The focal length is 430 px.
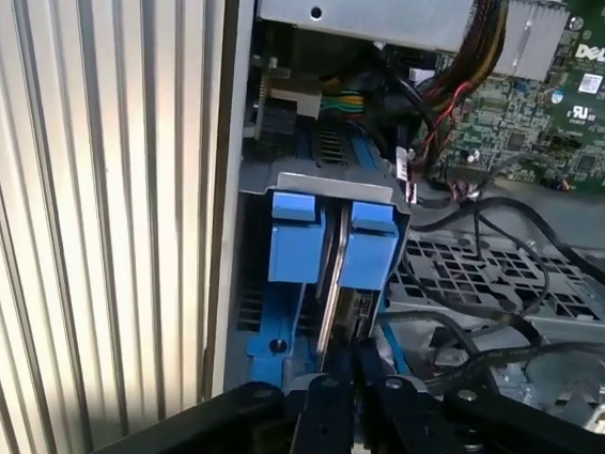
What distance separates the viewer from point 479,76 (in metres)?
0.21

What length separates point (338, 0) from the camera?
0.405ft

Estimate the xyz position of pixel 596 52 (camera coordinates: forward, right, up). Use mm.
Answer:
(264, 191, 113)

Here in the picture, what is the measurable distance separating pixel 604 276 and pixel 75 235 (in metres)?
0.39

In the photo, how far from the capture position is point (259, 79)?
0.507 feet

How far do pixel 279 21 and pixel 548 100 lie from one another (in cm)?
23.1

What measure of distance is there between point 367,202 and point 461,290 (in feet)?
0.50

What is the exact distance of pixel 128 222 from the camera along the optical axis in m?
0.34

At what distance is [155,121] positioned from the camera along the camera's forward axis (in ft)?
1.00

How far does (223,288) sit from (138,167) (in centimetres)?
19.2

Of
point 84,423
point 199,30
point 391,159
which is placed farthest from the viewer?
point 84,423

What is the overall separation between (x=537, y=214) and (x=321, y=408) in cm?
29.9

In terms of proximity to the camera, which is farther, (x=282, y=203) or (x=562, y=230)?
(x=562, y=230)

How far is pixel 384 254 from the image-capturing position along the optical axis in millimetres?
173

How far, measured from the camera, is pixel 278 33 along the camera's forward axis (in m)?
0.15

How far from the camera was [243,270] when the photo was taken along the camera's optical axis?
11.33 inches

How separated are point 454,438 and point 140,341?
0.36 m

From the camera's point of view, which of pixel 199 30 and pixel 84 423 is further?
pixel 84 423

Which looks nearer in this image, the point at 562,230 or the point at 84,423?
the point at 562,230

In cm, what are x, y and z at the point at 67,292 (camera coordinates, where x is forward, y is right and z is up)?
(36.1, -19.8, -5.5)

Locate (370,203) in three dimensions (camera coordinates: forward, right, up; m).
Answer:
(0.164, 0.026, 0.009)

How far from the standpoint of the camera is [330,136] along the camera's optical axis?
0.795 ft

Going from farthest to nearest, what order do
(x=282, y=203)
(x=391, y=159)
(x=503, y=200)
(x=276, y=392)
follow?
(x=503, y=200) → (x=391, y=159) → (x=282, y=203) → (x=276, y=392)
